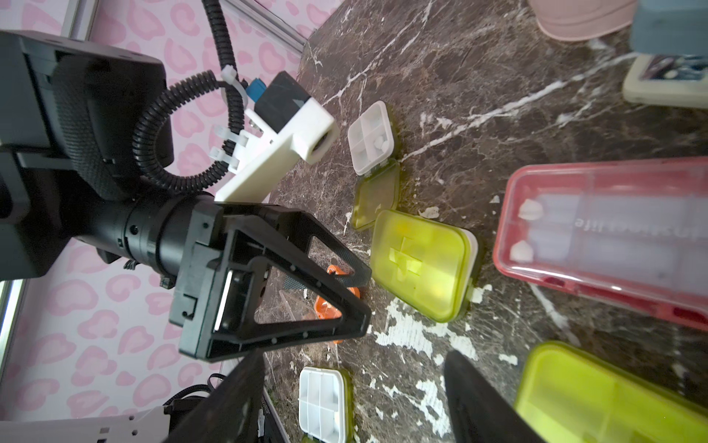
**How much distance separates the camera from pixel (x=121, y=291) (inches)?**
21.4

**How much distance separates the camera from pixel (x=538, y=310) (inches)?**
6.2

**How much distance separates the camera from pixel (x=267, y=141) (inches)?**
6.1

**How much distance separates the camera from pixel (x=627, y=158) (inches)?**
5.5

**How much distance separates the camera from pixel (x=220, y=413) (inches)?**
2.6

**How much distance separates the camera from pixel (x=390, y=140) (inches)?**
11.1

